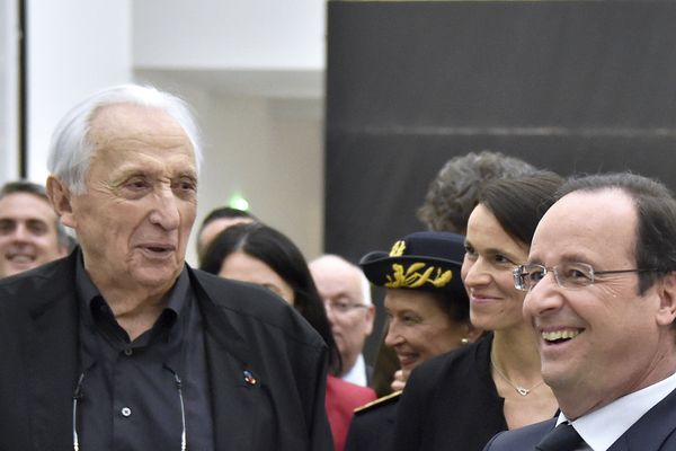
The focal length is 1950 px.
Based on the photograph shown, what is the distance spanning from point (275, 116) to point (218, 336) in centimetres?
1689

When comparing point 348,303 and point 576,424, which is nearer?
point 576,424

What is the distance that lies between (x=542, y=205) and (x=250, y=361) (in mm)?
834

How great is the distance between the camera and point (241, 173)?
1955cm

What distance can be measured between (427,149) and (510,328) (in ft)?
15.9

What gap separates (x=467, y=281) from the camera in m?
4.95

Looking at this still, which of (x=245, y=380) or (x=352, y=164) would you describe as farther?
(x=352, y=164)

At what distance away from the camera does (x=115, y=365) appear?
4.40 metres

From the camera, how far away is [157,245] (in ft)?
14.6

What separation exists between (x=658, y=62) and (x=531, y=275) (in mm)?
6083

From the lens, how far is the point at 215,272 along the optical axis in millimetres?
6668

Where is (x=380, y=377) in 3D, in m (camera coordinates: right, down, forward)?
(0.14, 0.51, 6.50)

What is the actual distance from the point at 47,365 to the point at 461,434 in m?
1.06

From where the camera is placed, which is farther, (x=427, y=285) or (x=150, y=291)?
(x=427, y=285)

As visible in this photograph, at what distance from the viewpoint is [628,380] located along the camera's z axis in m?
3.41

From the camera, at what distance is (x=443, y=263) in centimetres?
562

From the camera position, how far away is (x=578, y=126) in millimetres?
9562

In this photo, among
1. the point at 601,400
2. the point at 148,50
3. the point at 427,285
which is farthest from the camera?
the point at 148,50

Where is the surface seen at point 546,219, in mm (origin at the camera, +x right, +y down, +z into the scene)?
(382, -11, 3562)

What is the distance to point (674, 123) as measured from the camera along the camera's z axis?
933 cm

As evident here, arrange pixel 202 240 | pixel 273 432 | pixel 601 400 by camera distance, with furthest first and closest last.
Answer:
pixel 202 240
pixel 273 432
pixel 601 400

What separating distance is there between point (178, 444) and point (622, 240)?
1.30m

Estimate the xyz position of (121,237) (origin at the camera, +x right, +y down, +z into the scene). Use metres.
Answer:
(-0.49, 0.03, 4.45)
